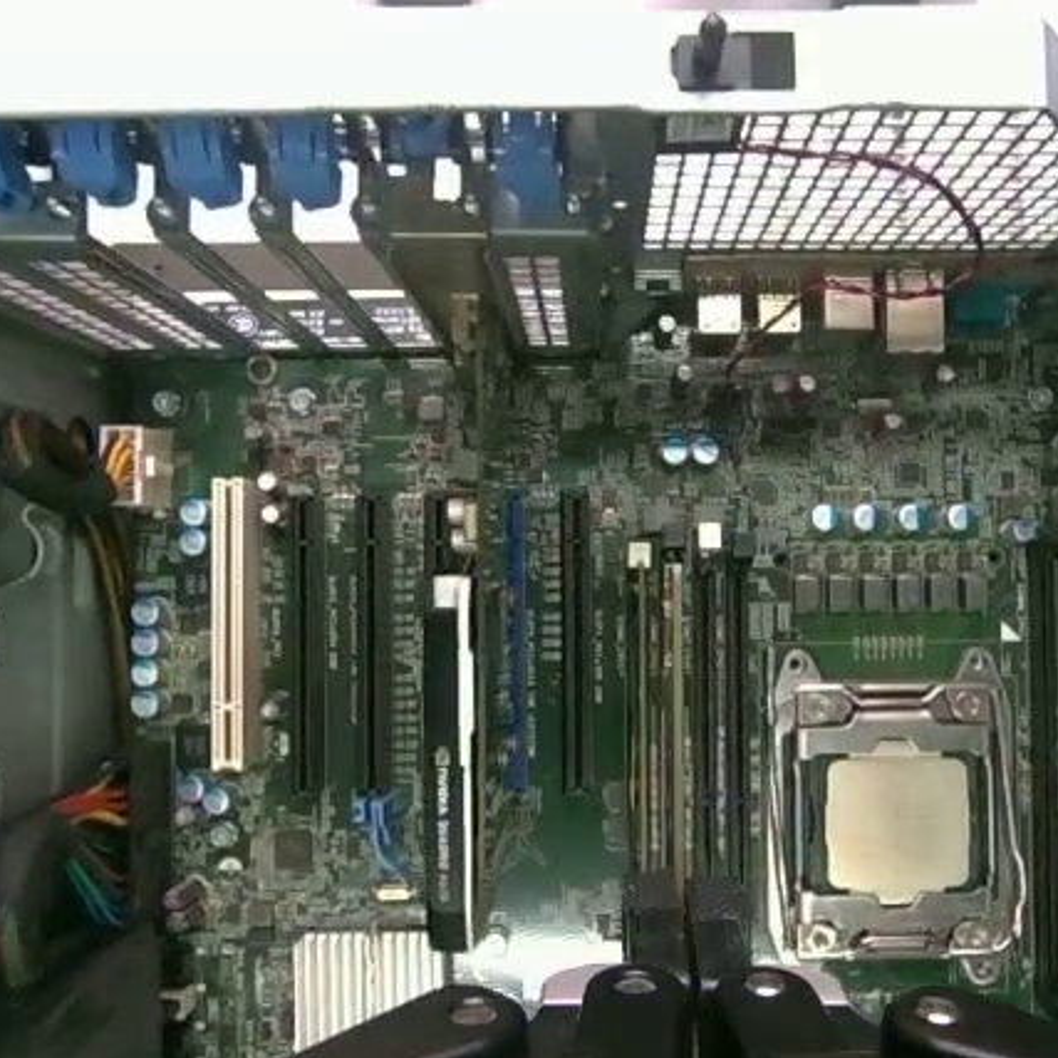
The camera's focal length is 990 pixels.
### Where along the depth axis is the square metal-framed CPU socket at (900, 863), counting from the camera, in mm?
293

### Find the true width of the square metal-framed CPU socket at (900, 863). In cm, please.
7.1

